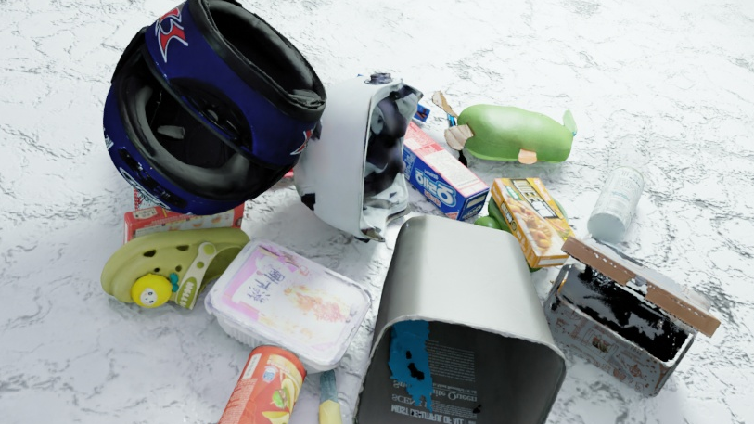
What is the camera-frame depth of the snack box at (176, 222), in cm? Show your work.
Opposite edges: (124, 226), (243, 211)
True size parallel to the image plane ~ 15.4 cm
Size in pixels = sqrt((243 - 124)**2 + (226 - 211)**2) = 120 px
Focal length ~ 850 px
Depth = focal length * true size / size in pixels = 850 * 15.4 / 120 = 109.1 cm
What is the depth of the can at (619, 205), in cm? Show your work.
Opposite edges: (633, 168), (602, 242)
True size parallel to the image plane ~ 12.4 cm
Size in pixels = sqrt((633 - 602)**2 + (242 - 168)**2) = 80 px
Depth = focal length * true size / size in pixels = 850 * 12.4 / 80 = 131.8 cm
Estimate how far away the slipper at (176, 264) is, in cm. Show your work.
Opposite edges: (101, 271), (231, 263)
True size parallel to the image plane ~ 15.7 cm
Size in pixels = sqrt((231 - 101)**2 + (271 - 263)**2) = 130 px
Depth = focal length * true size / size in pixels = 850 * 15.7 / 130 = 102.7 cm
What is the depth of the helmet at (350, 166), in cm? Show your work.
Opposite edges: (361, 76), (361, 240)
True size parallel to the image plane ~ 22.4 cm
Size in pixels = 240 - 76 = 164 px
Depth = focal length * true size / size in pixels = 850 * 22.4 / 164 = 116.1 cm
